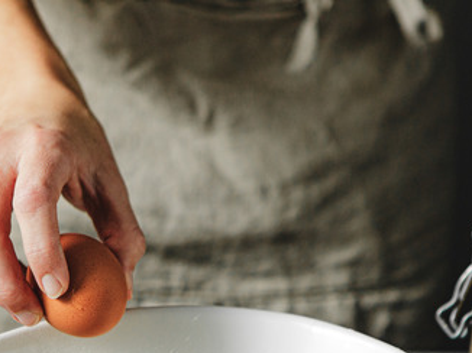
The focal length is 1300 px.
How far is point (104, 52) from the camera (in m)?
0.98
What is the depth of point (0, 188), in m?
0.68
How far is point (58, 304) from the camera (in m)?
0.67
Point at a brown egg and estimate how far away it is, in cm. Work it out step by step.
Pixel: (87, 290)
Edges: (81, 336), (93, 239)
Span in pixels = √((93 - 81)² + (336 - 239)²) = 98 px
True span ≈ 5.1 cm
Distance = focal length · true span / span in pixels = 1300 · 5.1 / 98 = 67.7 cm
